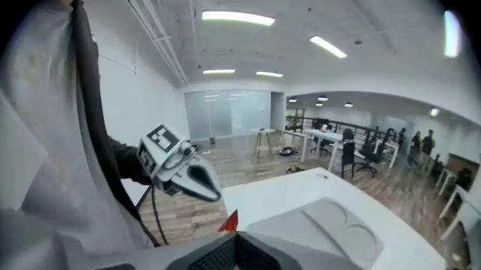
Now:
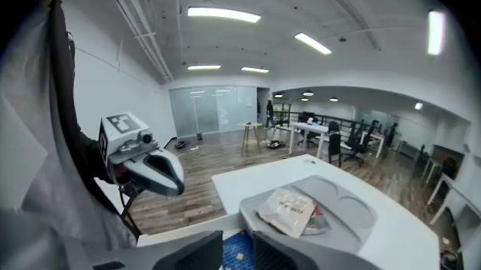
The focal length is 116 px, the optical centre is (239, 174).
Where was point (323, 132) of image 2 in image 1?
[337, 140]
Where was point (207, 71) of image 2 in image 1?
[222, 75]
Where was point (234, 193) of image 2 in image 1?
[244, 210]
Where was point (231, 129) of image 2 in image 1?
[244, 134]
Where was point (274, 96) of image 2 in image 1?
[288, 100]
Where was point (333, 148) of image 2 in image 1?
[347, 158]
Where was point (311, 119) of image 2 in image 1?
[325, 127]
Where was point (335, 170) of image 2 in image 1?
[347, 188]
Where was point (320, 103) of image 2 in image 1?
[334, 109]
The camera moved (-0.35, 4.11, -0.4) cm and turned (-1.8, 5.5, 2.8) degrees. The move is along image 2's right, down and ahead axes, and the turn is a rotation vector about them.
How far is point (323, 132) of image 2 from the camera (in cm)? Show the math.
In image 1: (337, 140)
Lens distortion: too large to triangulate
Depth ~ 171.8 cm
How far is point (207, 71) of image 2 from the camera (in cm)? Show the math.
In image 1: (222, 75)
Lens distortion: too large to triangulate
Depth ~ 411.6 cm
